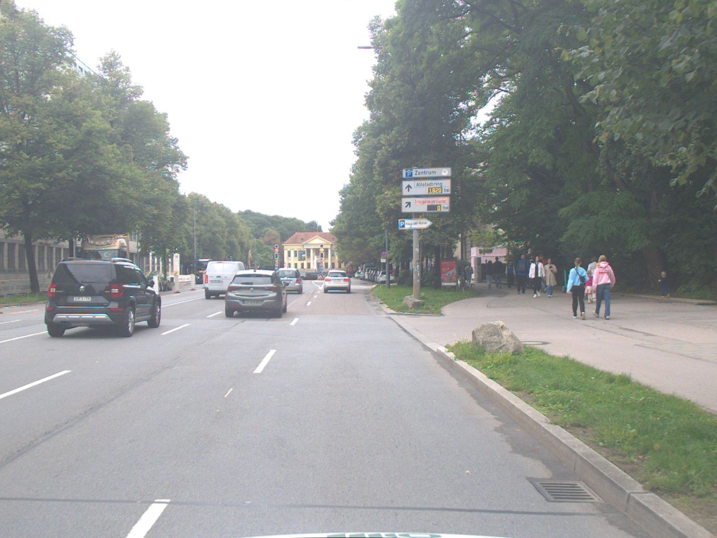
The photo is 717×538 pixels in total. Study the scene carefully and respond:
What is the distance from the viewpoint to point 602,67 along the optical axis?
5687 millimetres

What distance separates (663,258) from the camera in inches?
1207

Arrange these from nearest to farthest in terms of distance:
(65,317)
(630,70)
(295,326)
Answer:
(630,70)
(65,317)
(295,326)

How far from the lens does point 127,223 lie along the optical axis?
4940cm

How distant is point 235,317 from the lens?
23.8m

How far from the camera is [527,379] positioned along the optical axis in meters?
8.91

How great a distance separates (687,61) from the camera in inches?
198

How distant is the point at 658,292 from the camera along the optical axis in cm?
3042

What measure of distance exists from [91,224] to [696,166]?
49271 millimetres

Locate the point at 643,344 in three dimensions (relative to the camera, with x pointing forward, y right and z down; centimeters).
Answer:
(1365, 534, 136)

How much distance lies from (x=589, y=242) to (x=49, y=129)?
95.0ft

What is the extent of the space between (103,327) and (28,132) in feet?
107

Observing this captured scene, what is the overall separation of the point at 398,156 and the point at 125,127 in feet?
107

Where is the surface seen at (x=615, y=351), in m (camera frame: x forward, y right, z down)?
(12.75, 4.50, 1.38)

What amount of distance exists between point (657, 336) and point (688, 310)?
866 centimetres

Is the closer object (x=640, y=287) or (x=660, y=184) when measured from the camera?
(x=660, y=184)

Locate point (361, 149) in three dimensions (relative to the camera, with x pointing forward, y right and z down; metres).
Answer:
(49.08, 0.22, -7.73)

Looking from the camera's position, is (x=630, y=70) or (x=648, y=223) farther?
(x=648, y=223)

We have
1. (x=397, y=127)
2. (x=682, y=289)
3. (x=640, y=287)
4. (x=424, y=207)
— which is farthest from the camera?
(x=397, y=127)

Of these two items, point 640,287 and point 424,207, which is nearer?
point 424,207

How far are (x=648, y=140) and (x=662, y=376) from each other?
5729mm

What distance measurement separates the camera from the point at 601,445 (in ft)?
19.1

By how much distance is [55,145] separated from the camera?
129 feet
